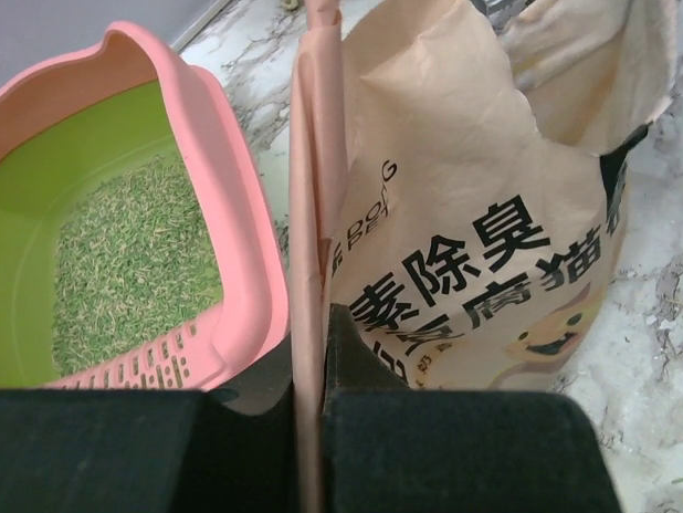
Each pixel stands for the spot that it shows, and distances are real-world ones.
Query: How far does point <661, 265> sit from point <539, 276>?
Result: 0.245 metres
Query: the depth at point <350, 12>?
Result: 0.542 metres
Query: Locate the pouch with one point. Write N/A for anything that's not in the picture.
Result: <475, 244>
